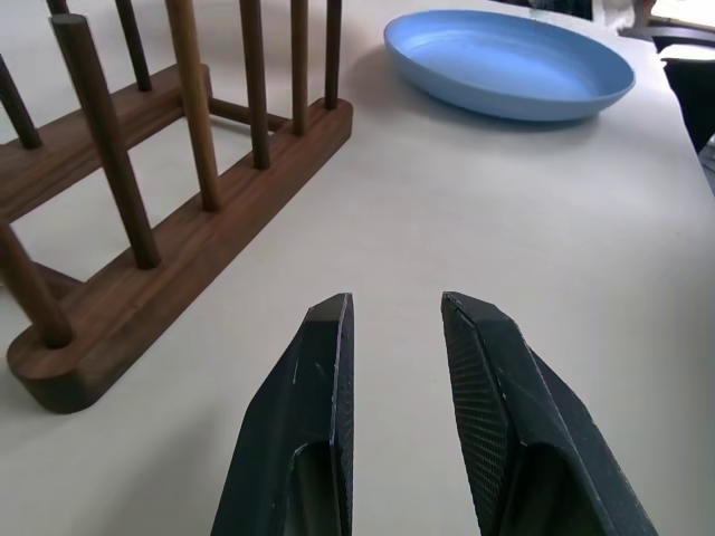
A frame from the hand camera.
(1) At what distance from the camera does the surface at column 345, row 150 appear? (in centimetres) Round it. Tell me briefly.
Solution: Around 27 cm.
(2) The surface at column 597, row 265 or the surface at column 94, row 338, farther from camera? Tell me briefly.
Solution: The surface at column 597, row 265.
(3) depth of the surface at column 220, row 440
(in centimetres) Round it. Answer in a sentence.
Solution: It's about 14 cm away.
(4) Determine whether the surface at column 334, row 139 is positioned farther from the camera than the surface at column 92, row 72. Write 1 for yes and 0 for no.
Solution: 1
